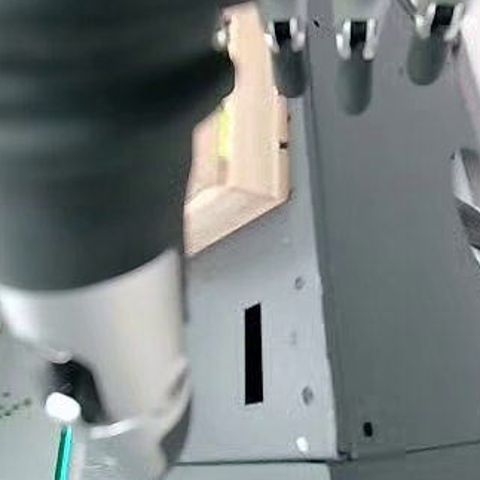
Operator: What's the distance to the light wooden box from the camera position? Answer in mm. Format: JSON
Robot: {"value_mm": 439}
